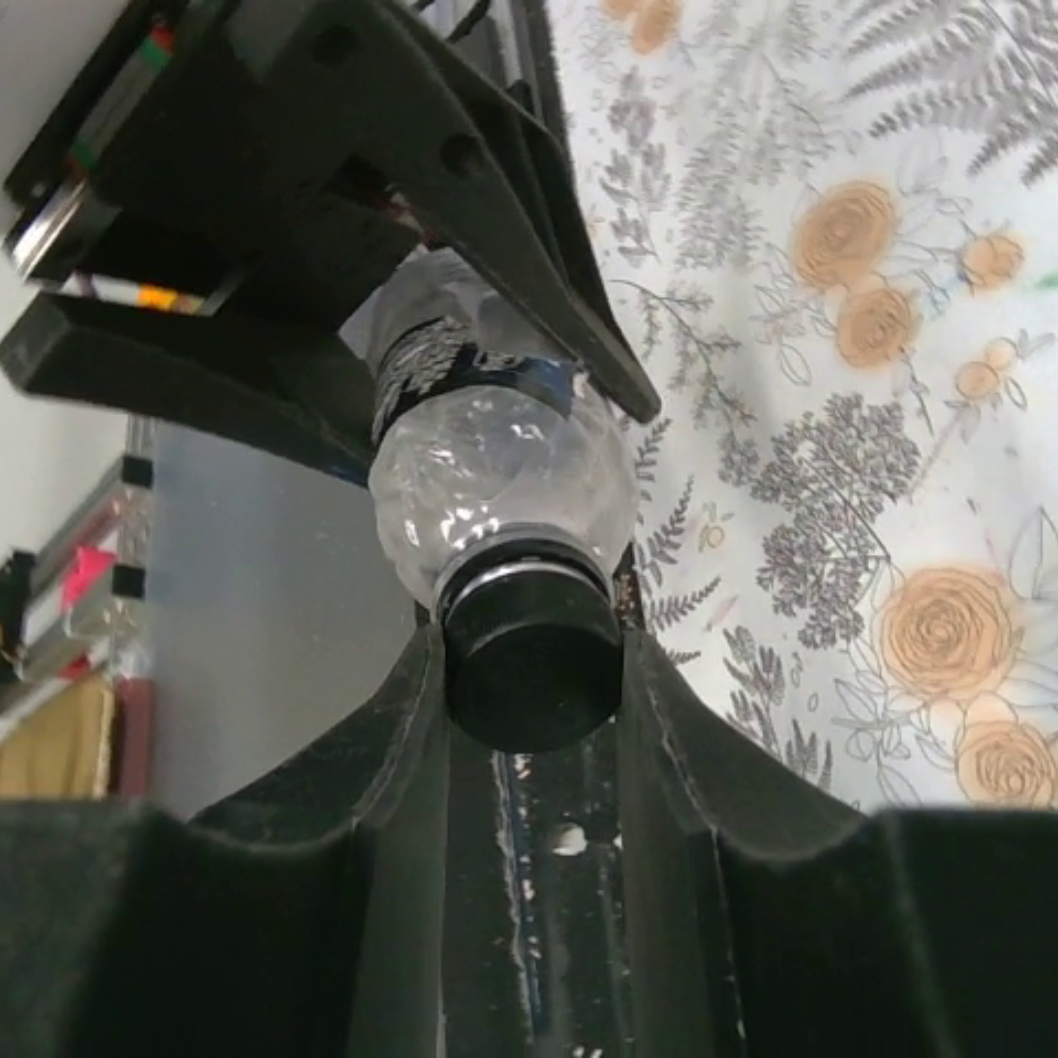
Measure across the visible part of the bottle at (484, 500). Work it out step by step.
Physical size ~ 5.1 cm
Opposite edges: (373, 500), (633, 500)
Size in pixels = 633 - 373 = 260 px
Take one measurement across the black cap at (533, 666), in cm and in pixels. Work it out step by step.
Physical size ~ 3.1 cm
Opposite edges: (527, 565), (539, 750)
Size in pixels = sqrt((539 - 527)**2 + (750 - 565)**2) = 185 px
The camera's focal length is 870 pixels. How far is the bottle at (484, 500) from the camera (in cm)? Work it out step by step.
Depth = focal length * physical size / size in pixels = 870 * 5.1 / 260 = 17.1 cm
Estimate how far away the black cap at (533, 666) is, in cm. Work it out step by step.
Depth = focal length * physical size / size in pixels = 870 * 3.1 / 185 = 14.6 cm
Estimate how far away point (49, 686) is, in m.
0.918
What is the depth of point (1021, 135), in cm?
26.6
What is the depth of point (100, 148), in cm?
15.0
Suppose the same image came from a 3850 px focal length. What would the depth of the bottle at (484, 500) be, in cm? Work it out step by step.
Depth = focal length * physical size / size in pixels = 3850 * 5.1 / 260 = 75.5 cm
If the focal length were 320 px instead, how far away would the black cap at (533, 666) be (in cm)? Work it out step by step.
Depth = focal length * physical size / size in pixels = 320 * 3.1 / 185 = 5.4 cm
